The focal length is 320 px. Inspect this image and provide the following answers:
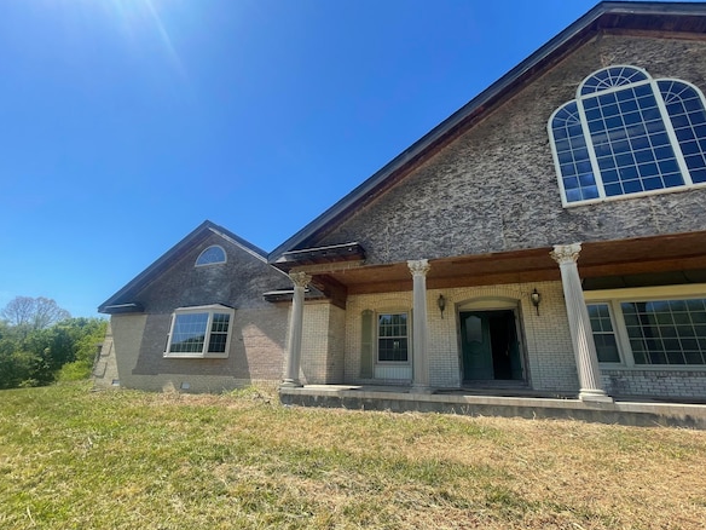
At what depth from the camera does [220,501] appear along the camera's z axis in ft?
10.0

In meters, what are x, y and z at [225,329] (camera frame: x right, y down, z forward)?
(-4.67, 2.40, 11.94)

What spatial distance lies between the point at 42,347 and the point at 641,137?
30.1 m

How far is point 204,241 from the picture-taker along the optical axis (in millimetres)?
14032

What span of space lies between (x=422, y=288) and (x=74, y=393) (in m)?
13.6

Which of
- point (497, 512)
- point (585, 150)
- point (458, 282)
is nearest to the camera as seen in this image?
point (497, 512)

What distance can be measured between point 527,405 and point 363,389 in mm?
4051

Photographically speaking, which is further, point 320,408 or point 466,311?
point 466,311

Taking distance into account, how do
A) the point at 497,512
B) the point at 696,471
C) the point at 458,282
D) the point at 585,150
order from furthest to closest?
1. the point at 458,282
2. the point at 585,150
3. the point at 696,471
4. the point at 497,512

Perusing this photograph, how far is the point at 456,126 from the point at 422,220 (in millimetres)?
2694

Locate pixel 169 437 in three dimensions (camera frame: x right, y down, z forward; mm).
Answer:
(-2925, 2770, 5192)

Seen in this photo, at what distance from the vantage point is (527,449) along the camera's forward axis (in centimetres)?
423

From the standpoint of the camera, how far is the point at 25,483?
3657 mm

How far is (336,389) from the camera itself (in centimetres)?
833

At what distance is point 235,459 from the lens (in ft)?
13.5

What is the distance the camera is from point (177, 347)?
12474mm

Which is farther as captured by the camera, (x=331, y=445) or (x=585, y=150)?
(x=585, y=150)

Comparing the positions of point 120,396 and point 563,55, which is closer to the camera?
point 563,55

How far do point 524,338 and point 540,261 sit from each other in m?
2.14

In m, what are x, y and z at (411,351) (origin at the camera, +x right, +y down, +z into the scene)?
(1.86, 2.73, 9.95)

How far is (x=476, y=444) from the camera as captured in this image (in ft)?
14.6

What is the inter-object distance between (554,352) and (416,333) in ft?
12.9

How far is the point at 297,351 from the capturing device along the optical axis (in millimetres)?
8605
